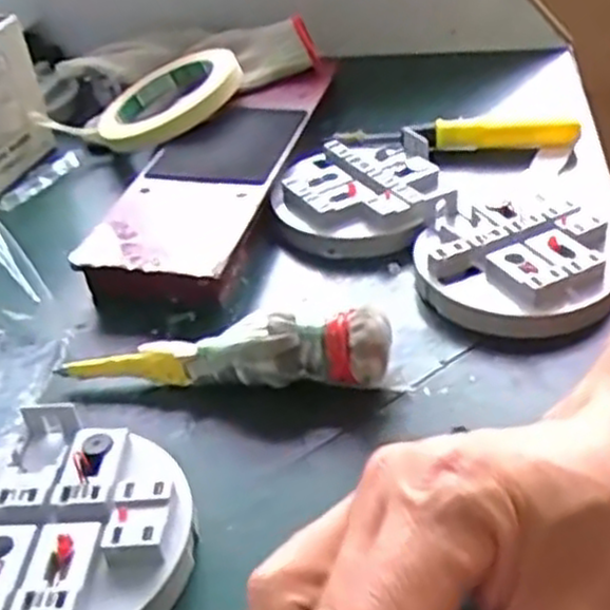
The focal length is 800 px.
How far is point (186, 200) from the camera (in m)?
0.503
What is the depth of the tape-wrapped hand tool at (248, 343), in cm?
36.3
